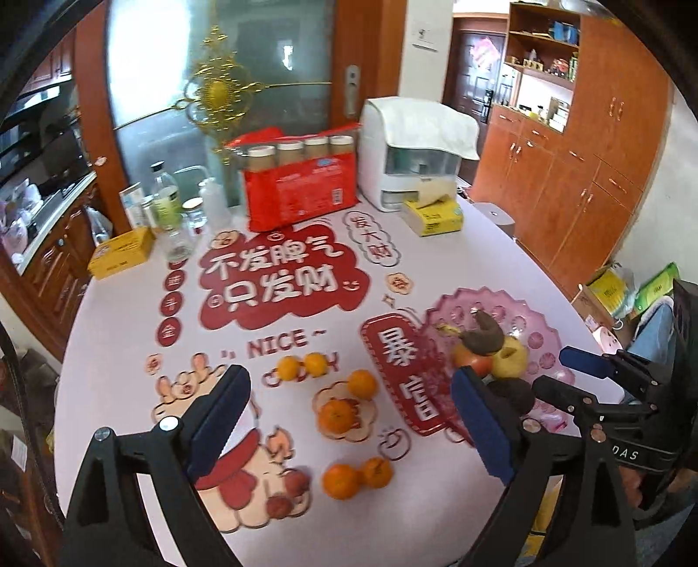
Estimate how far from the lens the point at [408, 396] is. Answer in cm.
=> I'd say 35.4 cm.
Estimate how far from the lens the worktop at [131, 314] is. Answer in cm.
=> I'd say 40.9 cm.
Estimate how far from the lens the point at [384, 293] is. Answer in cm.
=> I'd say 48.3 cm.
